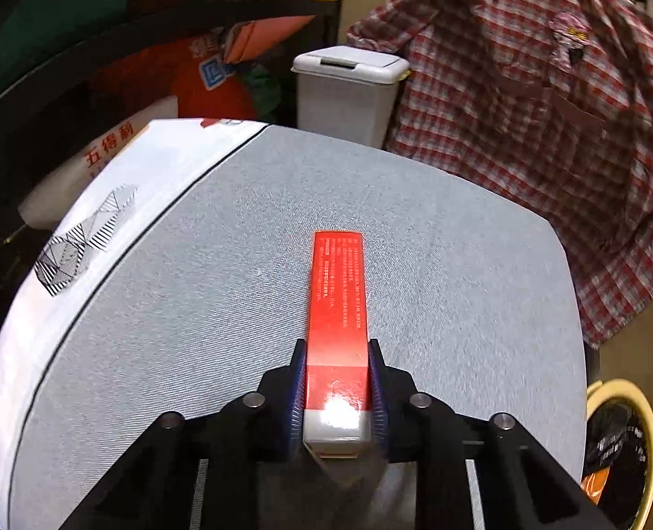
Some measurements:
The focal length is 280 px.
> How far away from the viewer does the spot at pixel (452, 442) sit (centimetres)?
5.6 centimetres.
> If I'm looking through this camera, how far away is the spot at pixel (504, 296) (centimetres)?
17.3 centimetres.
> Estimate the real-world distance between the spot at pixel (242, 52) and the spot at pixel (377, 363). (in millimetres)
520 millimetres.
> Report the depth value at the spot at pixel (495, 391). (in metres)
0.132 metres.
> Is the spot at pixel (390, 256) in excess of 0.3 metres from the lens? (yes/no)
No.
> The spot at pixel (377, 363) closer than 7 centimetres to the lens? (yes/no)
No.
